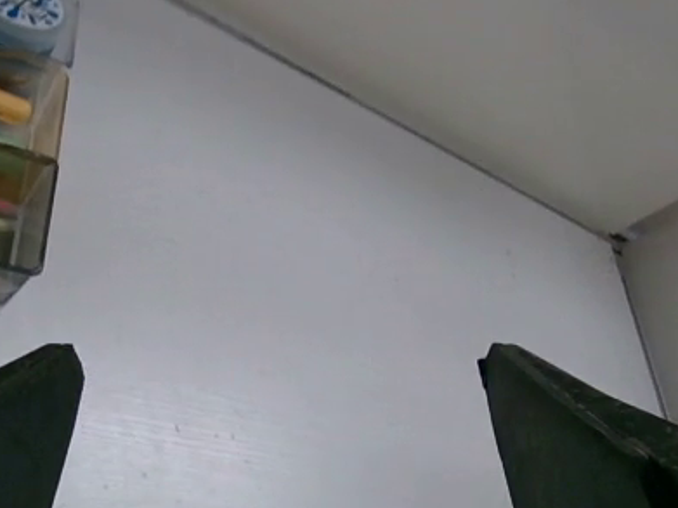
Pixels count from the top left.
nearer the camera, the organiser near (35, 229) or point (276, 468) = The organiser near (35, 229).
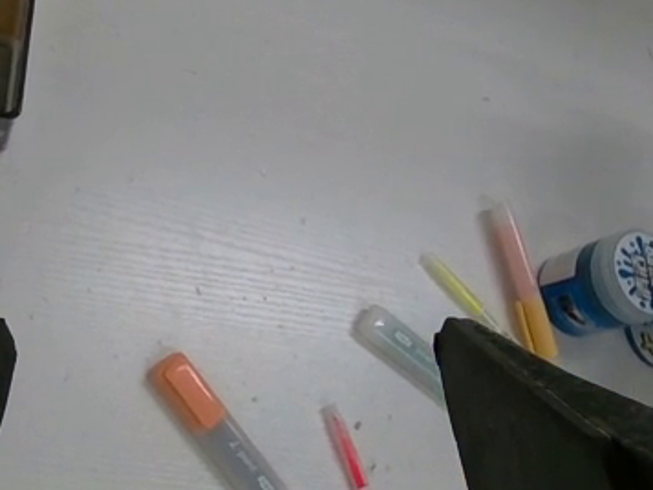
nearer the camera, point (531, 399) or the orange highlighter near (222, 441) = Point (531, 399).
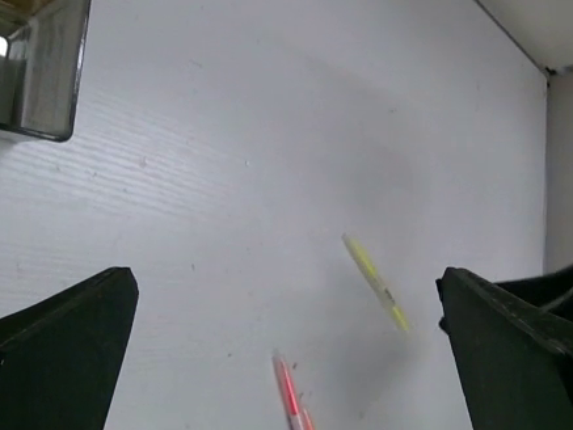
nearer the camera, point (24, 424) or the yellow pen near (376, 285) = Point (24, 424).
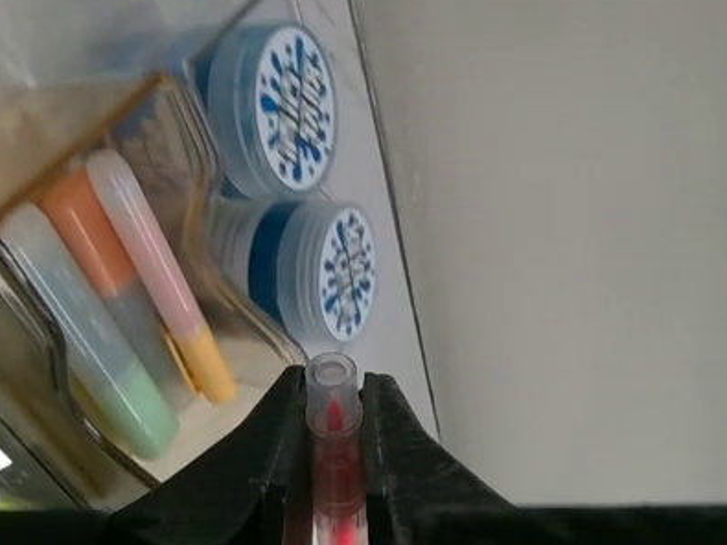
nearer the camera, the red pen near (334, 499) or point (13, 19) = The red pen near (334, 499).
